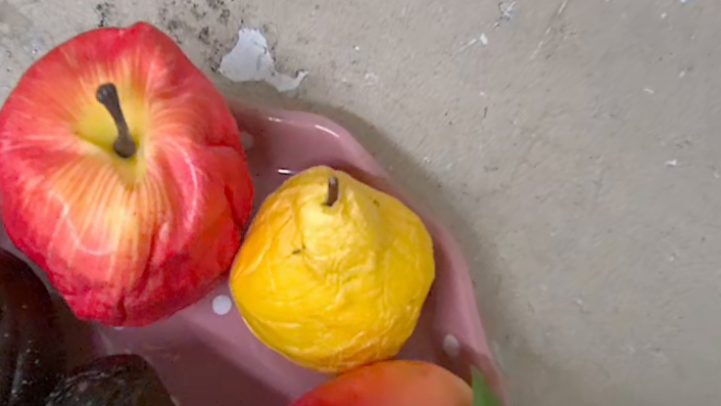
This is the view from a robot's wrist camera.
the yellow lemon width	5.0 cm
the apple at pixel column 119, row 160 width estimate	6.0 cm
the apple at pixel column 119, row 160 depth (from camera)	16.2 cm
